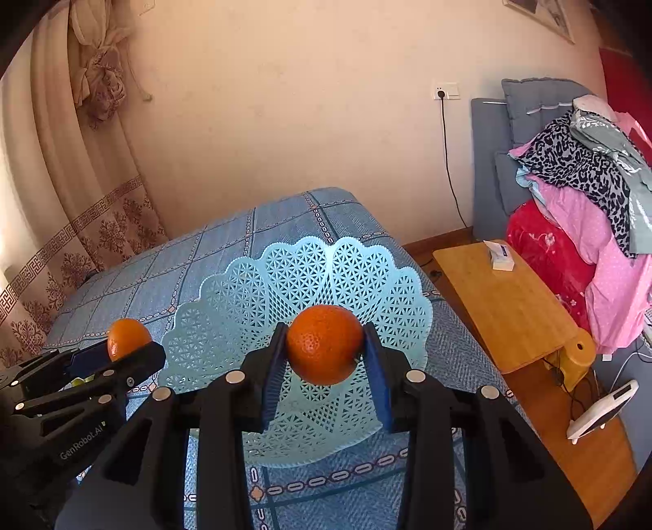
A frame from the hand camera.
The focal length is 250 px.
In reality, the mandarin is 3.3 cm wide.
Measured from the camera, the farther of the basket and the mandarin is the basket.
